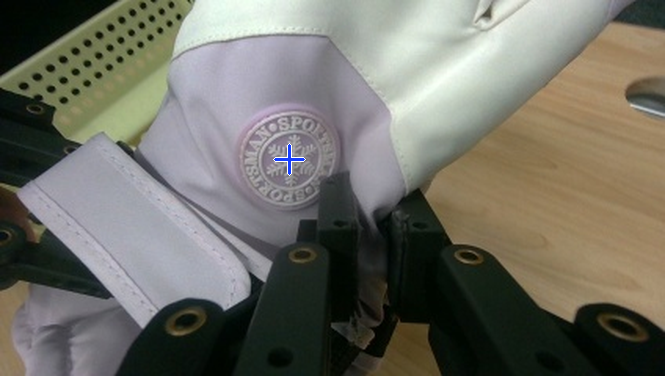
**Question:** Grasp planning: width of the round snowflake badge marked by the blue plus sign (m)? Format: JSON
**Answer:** {"result_m": 0.021}

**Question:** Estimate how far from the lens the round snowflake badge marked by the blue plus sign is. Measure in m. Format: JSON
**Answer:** {"result_m": 0.084}

